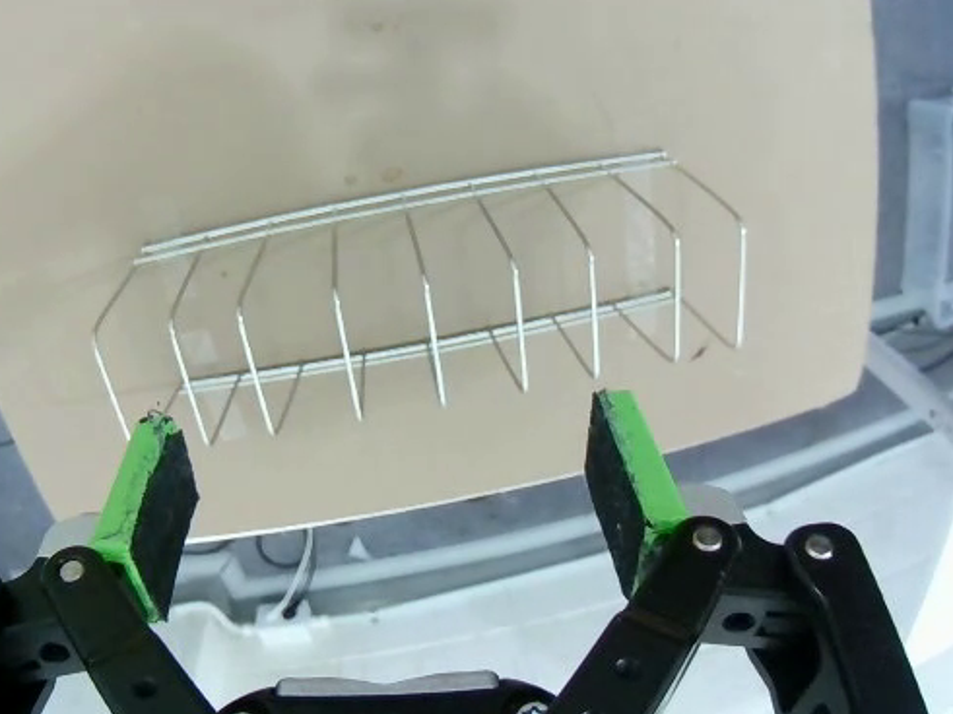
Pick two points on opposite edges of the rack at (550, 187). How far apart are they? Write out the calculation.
Actual size ≈ 12.7 cm
Opposite edges: (401, 190), (440, 404)
Size in the image = √((440 - 401)² + (404 - 190)²) = 218 px
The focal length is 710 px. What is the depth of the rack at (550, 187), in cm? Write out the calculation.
Distance from the camera = focal length · actual size / size in the image = 710 · 12.7 / 218 = 41.4 cm
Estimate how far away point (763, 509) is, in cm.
153.7
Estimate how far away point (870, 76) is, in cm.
36.7
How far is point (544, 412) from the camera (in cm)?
43.0
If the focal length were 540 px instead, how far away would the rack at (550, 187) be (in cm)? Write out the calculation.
Distance from the camera = focal length · actual size / size in the image = 540 · 12.7 / 218 = 31.5 cm
